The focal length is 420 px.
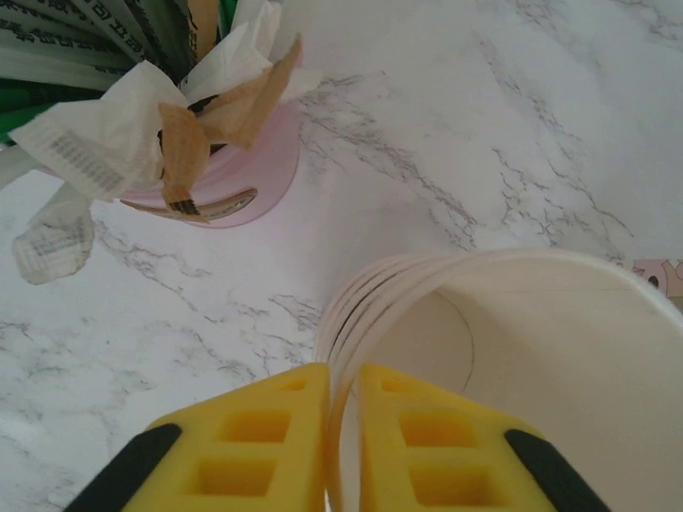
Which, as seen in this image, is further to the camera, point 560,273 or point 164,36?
point 164,36

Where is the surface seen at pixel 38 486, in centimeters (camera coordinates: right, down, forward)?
(-18.6, 14.4, 25.6)

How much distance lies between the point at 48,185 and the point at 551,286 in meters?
0.287

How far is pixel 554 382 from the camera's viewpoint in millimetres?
135

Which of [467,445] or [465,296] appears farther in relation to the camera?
[465,296]

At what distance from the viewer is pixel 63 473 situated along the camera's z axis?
258 mm

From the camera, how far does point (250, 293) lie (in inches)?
10.73

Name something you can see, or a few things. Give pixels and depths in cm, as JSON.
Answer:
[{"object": "pink holder", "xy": [215, 192], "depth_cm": 15.9}]

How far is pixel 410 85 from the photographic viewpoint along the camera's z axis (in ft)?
0.943

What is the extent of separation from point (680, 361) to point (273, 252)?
218 millimetres

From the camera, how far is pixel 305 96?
0.279 metres

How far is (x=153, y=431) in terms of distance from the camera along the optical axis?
0.206 ft

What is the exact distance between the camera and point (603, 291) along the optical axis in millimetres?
106

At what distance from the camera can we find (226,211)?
0.633 feet

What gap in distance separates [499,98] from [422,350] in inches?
8.04

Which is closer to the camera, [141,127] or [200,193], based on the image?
[141,127]

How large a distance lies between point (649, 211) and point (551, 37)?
146 millimetres

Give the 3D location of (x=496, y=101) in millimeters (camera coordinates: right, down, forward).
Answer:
(111, -108, 294)
